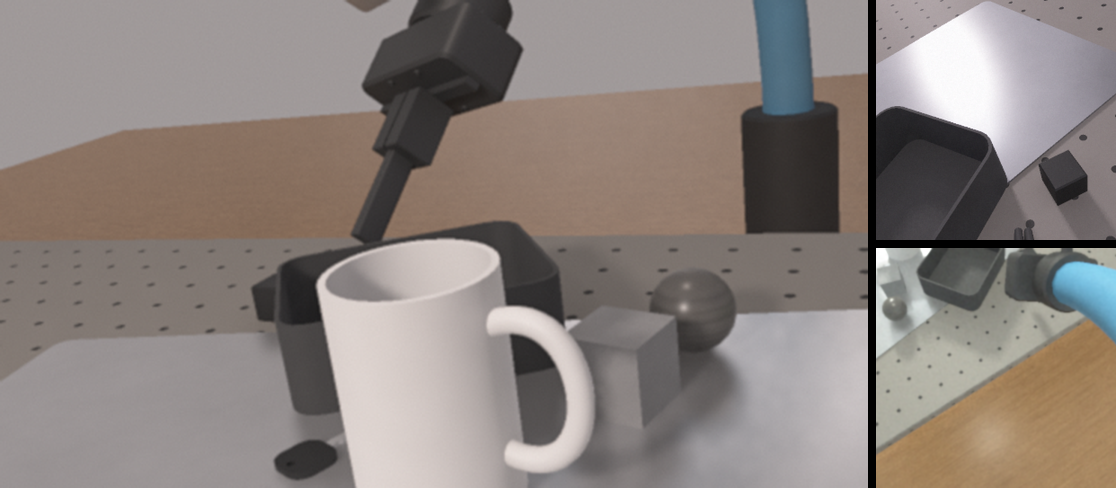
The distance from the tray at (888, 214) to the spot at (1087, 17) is 321 mm.
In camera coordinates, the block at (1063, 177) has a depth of 187 mm.
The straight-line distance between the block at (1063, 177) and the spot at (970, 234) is 75 mm.
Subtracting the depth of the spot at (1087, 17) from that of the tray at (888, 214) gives -129 mm.
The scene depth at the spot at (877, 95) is 351 mm.
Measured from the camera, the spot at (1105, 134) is 231 mm away.
